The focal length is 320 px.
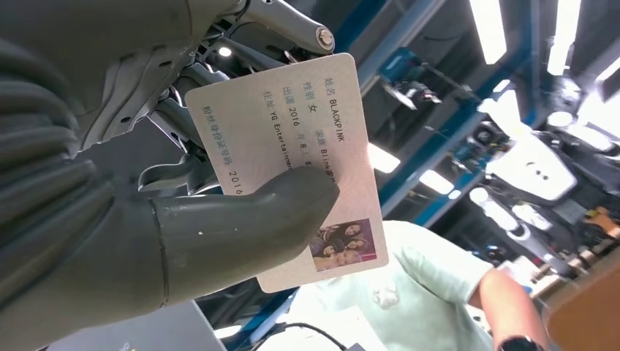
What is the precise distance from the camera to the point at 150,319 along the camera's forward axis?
0.46 meters
